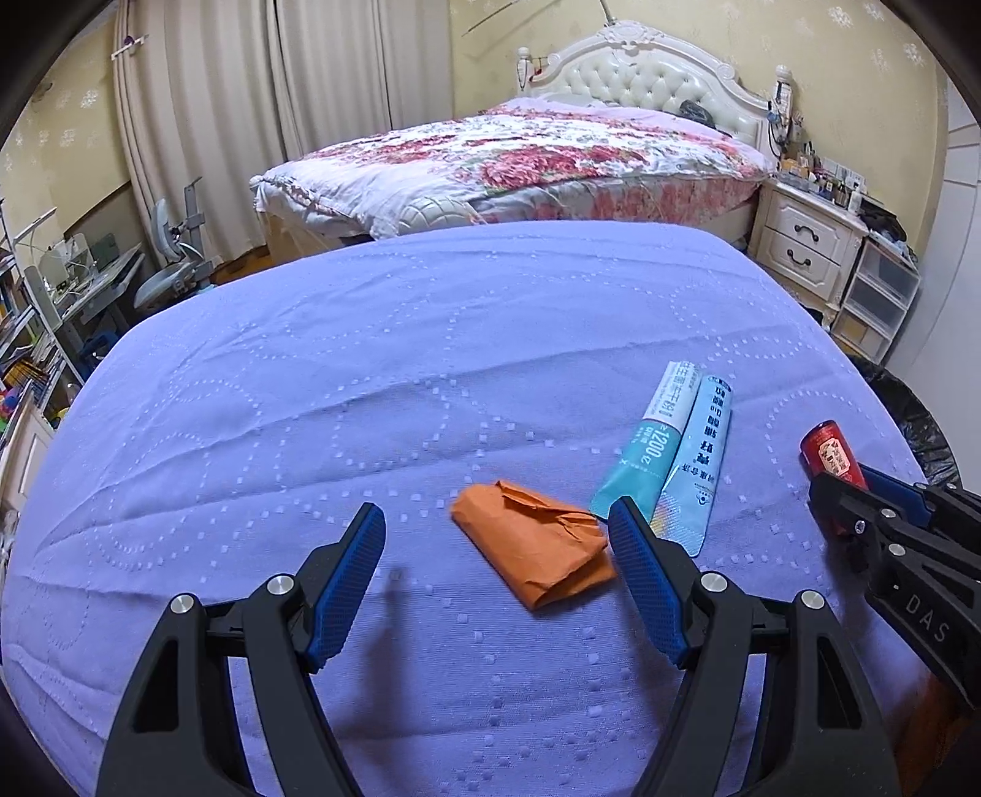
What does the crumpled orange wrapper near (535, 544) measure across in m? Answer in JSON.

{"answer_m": 0.034}

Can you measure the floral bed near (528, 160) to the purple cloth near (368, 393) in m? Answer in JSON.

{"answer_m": 0.562}

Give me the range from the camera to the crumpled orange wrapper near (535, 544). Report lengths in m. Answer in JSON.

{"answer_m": 0.114}

